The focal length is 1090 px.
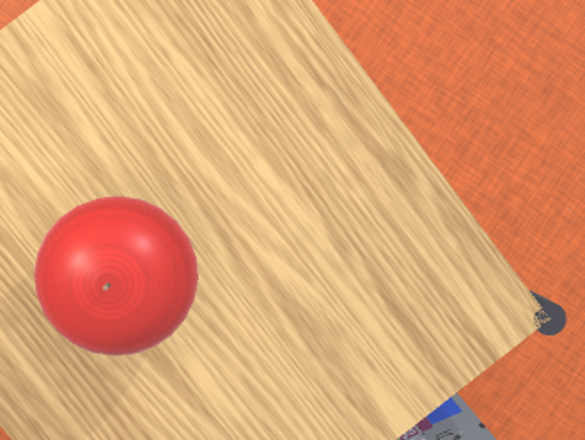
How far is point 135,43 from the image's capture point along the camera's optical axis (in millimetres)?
606

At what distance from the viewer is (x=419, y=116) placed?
81.1cm

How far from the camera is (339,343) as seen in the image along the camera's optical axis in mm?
621

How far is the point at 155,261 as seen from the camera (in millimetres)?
544

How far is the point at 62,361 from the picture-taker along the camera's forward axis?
61.6cm

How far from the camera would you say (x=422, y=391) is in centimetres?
62.5

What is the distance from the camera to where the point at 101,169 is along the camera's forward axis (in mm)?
610

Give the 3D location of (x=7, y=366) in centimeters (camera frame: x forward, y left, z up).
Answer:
(61.5, 15.6, -8.1)

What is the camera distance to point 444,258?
620 mm

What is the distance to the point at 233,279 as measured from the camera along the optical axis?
0.616 m
